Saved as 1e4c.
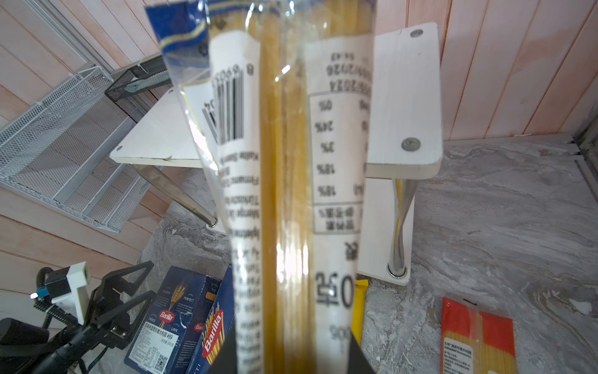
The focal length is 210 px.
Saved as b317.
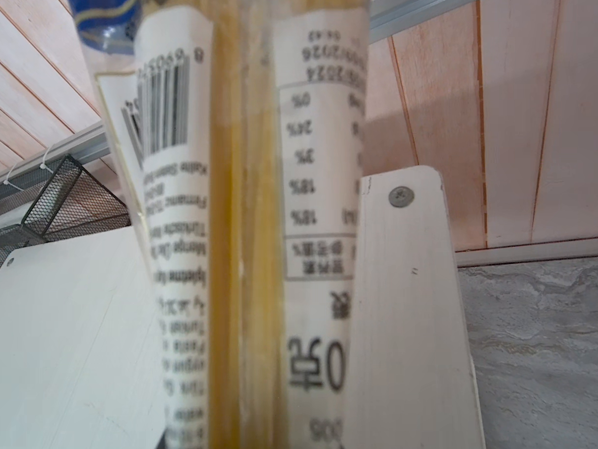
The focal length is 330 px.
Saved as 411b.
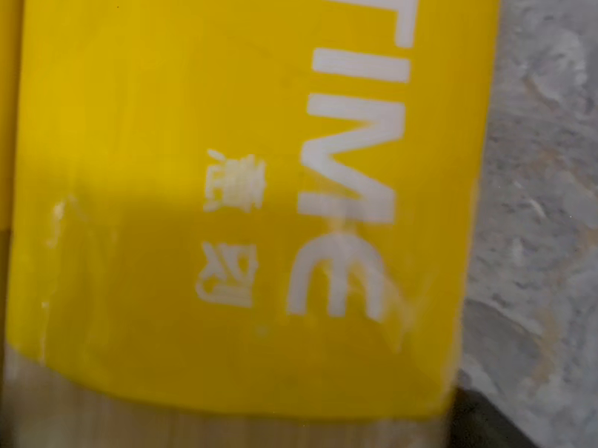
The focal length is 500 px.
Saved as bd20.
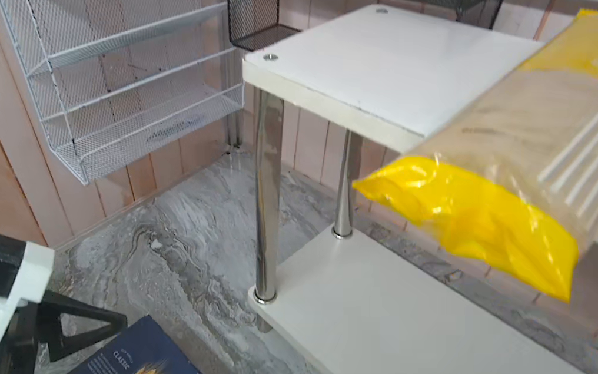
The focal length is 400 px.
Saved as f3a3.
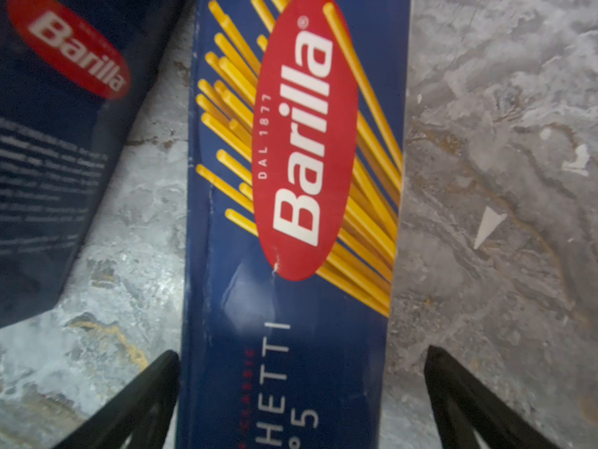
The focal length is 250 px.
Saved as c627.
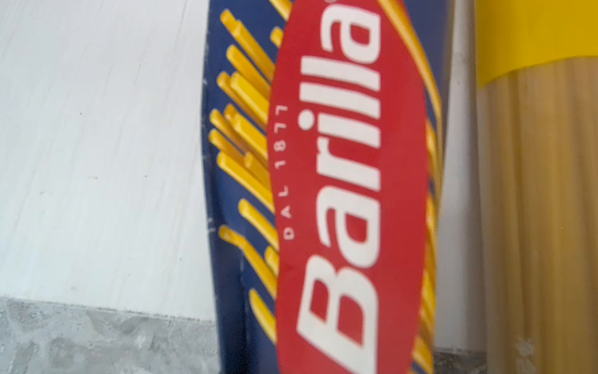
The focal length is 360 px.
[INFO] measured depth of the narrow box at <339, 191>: 2.8 in
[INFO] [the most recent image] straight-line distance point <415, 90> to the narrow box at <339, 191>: 1.0 in
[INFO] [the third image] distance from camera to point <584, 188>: 4.3 in
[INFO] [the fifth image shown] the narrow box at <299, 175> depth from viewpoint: 2.9 in
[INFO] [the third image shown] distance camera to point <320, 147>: 3.1 in
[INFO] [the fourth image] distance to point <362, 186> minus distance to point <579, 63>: -2.6 in
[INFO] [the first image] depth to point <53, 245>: 23.1 in
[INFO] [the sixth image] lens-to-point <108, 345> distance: 8.5 in
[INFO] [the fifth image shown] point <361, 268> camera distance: 2.9 in
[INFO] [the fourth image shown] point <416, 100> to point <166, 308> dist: 17.3 in
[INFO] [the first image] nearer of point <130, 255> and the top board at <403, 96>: the top board at <403, 96>
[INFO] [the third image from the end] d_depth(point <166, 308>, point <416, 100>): 10.4 in
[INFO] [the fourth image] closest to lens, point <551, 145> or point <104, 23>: point <551, 145>
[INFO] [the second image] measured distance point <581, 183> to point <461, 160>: 4.7 in
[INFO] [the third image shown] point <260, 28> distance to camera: 2.9 in
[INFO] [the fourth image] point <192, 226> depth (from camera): 27.2 in
